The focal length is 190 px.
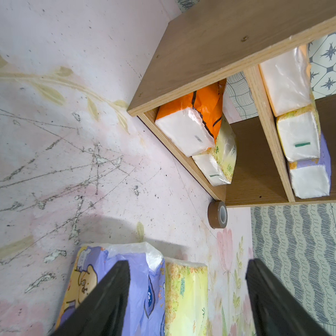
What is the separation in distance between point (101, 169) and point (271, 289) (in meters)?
0.20

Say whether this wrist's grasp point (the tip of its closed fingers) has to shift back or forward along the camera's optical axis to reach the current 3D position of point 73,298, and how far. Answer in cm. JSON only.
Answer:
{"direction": "forward", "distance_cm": 7.4}

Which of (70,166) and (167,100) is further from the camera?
(167,100)

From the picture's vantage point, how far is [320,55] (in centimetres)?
52.6

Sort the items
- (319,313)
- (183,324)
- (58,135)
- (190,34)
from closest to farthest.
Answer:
(58,135) < (183,324) < (190,34) < (319,313)

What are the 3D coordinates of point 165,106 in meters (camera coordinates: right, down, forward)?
(-0.003, -0.084, 0.277)

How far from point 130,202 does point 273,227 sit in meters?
0.66

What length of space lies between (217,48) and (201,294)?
0.989 ft

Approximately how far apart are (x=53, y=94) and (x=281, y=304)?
23.6 cm

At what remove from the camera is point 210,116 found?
0.27 m

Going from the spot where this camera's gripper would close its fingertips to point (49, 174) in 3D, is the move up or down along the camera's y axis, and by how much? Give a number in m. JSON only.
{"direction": "up", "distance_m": 0.043}

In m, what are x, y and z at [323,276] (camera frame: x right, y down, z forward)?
(0.500, 0.327, 0.560)

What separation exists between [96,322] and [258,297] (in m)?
0.07

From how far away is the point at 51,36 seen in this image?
0.681 feet

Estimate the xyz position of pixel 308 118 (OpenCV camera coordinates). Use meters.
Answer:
(0.184, -0.060, 0.226)

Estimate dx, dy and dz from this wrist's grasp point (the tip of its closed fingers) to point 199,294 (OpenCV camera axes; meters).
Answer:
(0.034, 0.115, 0.164)

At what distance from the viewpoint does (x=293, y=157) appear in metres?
0.28

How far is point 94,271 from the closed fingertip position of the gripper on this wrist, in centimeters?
10.9

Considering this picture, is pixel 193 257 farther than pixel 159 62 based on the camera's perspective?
Yes

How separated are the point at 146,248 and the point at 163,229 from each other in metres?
0.09

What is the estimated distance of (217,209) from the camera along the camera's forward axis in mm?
410

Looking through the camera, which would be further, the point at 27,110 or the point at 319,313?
the point at 319,313

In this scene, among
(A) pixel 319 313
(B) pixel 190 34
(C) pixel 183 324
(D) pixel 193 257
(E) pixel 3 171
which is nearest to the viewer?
(E) pixel 3 171

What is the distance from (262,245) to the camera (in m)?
0.70

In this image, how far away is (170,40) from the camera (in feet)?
1.09

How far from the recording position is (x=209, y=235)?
0.42 metres

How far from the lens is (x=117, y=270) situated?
0.289 ft
